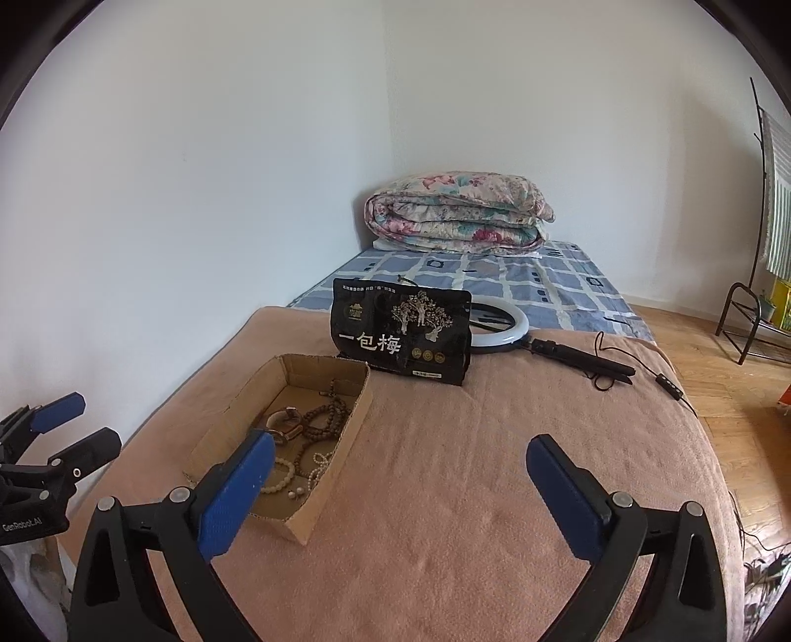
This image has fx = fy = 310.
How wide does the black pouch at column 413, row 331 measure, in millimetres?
Approx. 144 mm.
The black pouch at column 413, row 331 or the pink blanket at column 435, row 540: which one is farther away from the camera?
The black pouch.
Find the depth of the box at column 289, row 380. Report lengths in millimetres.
Approx. 489 mm.
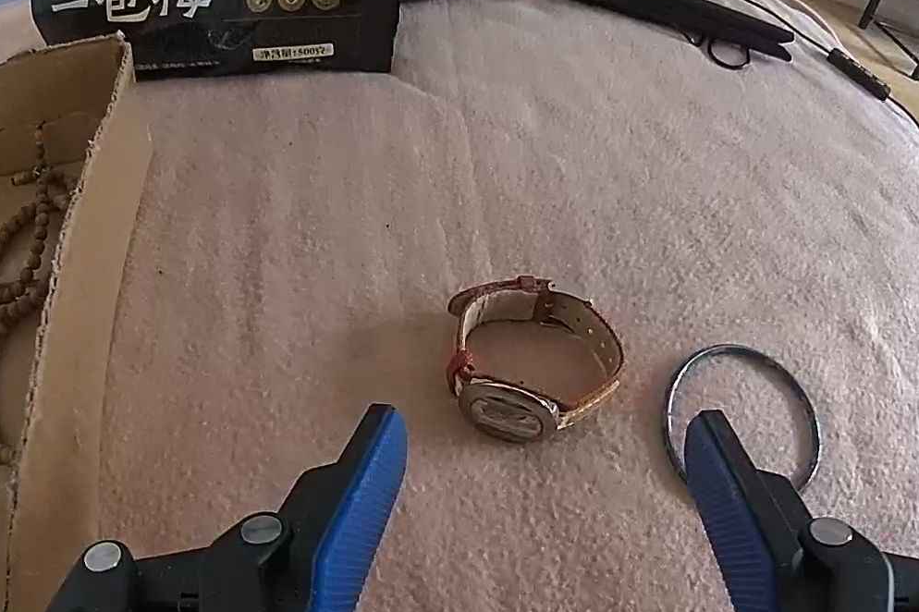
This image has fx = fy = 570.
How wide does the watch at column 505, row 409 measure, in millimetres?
Approx. 61 mm.
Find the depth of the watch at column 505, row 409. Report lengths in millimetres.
Approx. 177 mm.
